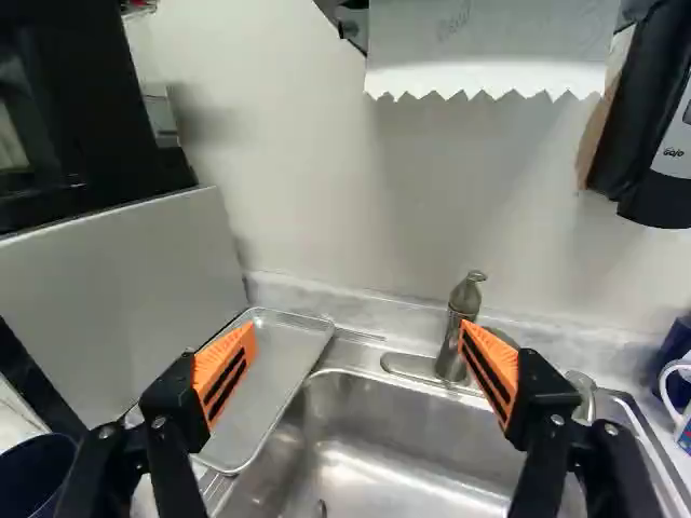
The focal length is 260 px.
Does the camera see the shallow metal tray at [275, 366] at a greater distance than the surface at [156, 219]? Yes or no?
yes
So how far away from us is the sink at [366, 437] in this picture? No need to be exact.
Roughly 0.53 m.
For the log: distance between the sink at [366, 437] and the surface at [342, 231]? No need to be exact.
My estimate is 0.43 m.
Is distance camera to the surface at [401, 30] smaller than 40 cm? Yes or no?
yes
